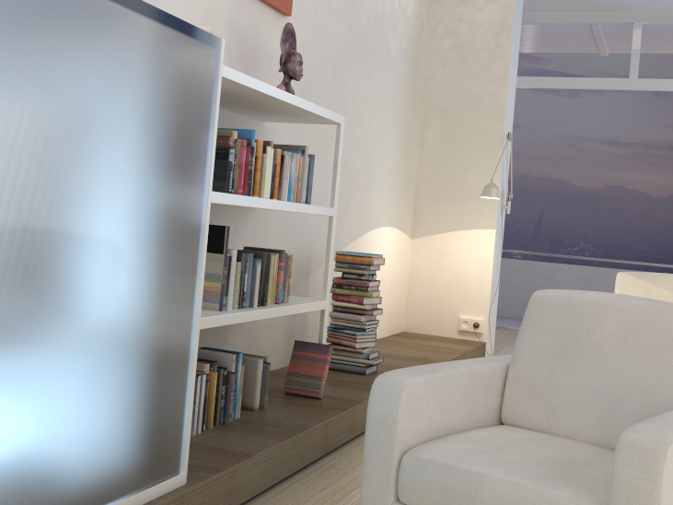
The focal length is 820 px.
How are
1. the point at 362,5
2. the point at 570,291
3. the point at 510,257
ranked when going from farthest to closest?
the point at 510,257
the point at 362,5
the point at 570,291

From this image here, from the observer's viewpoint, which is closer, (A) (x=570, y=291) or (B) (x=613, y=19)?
(A) (x=570, y=291)

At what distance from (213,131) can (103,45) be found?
1.84ft

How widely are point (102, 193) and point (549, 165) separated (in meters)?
12.7

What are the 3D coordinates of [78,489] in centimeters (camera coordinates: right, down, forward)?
(-65, 60, 213)

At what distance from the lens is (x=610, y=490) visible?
1.99m

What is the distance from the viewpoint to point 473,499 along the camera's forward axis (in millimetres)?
2228

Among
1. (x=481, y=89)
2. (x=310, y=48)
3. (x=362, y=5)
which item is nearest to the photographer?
(x=310, y=48)

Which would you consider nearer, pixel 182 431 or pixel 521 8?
pixel 182 431

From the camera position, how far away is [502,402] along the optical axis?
2850mm

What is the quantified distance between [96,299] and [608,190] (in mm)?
13496

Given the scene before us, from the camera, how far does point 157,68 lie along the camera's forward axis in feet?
7.39

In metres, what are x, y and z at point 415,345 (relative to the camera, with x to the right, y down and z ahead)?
(0.60, 0.69, 6.15)

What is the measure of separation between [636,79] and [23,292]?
8.05 m

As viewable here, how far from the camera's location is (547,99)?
45.6 ft

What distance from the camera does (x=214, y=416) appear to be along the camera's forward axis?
3.34 m

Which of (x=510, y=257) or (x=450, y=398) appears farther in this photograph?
(x=510, y=257)

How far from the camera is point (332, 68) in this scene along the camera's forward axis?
5.04 m

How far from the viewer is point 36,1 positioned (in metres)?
1.82

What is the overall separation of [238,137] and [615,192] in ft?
40.4

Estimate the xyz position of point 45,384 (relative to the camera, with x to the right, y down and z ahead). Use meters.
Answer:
(-0.69, 0.31, 1.97)

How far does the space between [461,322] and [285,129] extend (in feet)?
9.31

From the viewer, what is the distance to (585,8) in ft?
28.4
